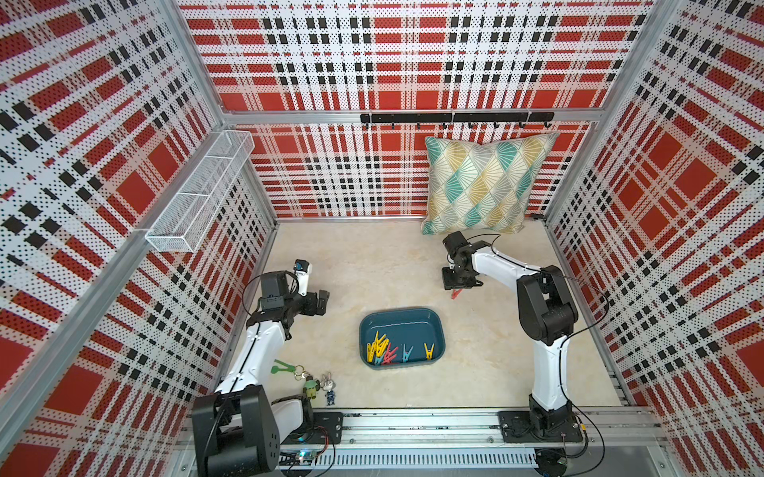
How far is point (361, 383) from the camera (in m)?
0.82
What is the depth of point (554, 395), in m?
0.62
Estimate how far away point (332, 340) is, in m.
0.92
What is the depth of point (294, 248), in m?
1.16
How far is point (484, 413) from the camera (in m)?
0.79
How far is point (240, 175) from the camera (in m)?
1.05
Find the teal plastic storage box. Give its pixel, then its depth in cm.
(424, 325), 93.3 cm
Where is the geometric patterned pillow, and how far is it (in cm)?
(486, 186), 95.6 cm
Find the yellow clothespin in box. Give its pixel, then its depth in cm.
(378, 347), 86.7 cm
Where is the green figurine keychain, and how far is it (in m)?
(312, 385), 0.807 m
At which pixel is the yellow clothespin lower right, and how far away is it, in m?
(429, 353), 0.866 m
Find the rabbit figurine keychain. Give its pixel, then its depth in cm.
(328, 385), 79.7 cm
